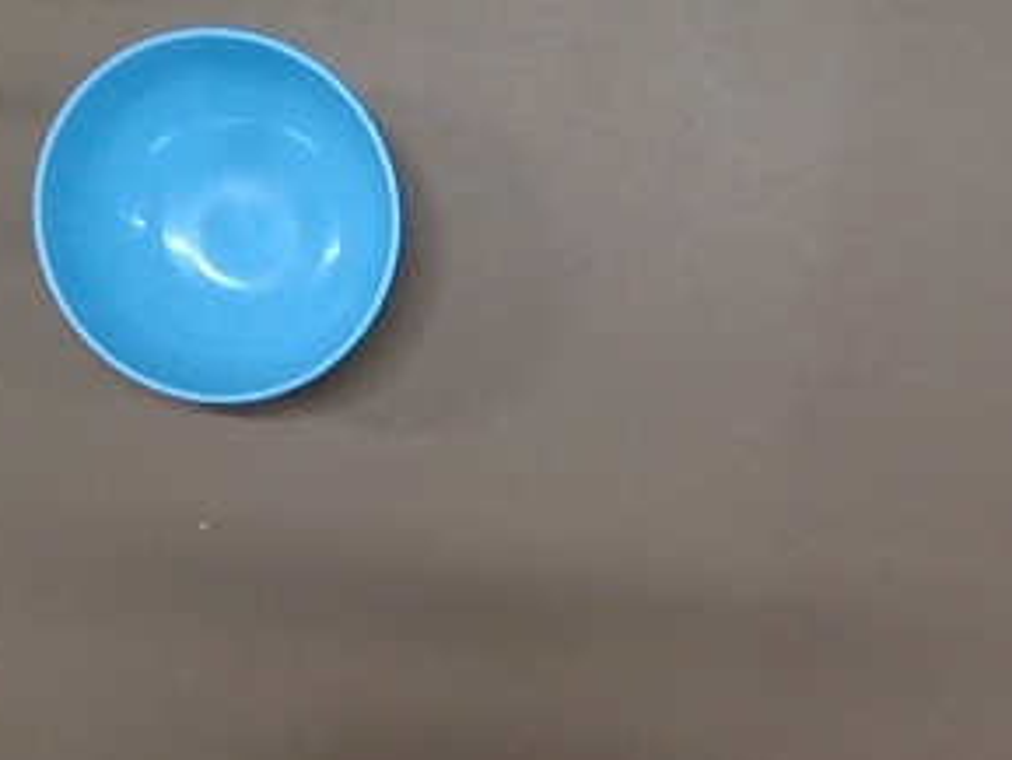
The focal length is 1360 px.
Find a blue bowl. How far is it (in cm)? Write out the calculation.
Location: (218, 194)
Edge pixels: (218, 29), (218, 401)
Span in the image = 401 - 29 = 372 px
Real span ≈ 13.5 cm
Distance = focal length * real span / span in the image = 1360 * 13.5 / 372 = 49.4 cm
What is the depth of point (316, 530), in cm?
56.5
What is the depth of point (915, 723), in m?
0.578
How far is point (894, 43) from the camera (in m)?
0.536
